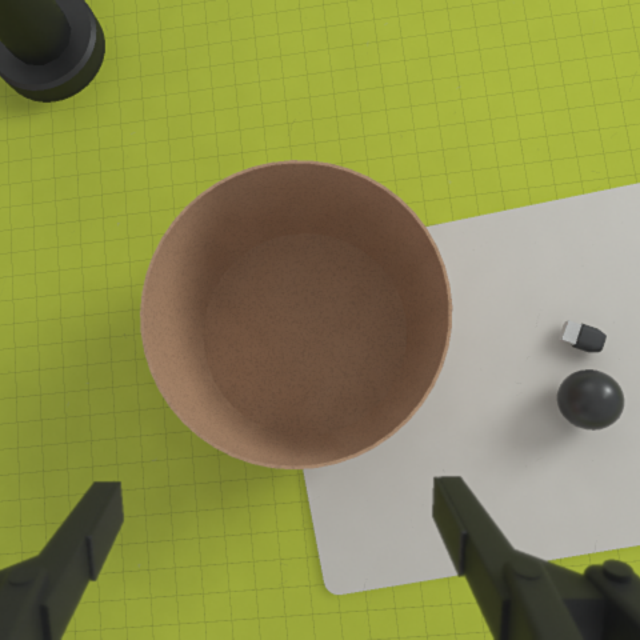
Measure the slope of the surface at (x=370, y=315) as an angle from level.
0 degrees
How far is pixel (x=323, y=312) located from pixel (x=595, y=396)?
18.4 centimeters
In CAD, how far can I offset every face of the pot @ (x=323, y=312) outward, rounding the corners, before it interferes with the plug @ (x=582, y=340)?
9.9 centimeters
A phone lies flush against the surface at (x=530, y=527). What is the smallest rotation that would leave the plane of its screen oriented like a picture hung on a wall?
90 degrees
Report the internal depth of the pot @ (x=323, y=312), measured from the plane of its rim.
10.5 centimeters
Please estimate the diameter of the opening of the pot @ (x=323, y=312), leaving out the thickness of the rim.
16.9 centimeters
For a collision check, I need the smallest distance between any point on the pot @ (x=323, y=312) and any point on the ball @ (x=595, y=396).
9.4 centimeters
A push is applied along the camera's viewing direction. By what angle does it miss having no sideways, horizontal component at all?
8 degrees
